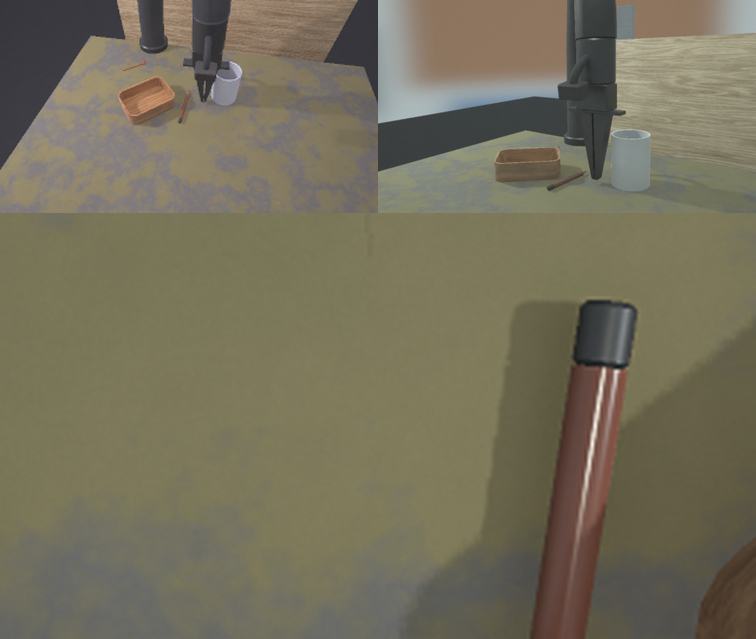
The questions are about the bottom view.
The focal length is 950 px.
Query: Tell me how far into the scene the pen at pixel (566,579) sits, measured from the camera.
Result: 6 in.
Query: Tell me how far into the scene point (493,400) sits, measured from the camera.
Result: 6 in.
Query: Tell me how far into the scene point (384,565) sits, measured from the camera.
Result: 7 in.
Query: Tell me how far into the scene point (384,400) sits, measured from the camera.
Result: 6 in.
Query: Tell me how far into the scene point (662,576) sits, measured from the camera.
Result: 7 in.
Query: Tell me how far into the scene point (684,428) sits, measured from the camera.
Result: 7 in.
